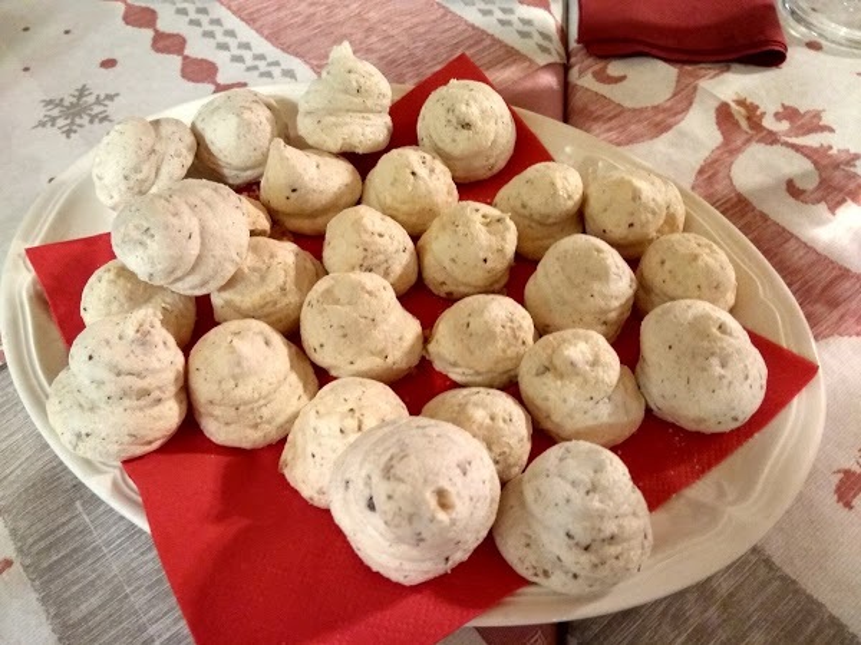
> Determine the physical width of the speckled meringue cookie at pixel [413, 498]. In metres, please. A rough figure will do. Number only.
0.05
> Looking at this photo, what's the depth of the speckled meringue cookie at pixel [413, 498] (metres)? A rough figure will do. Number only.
0.35
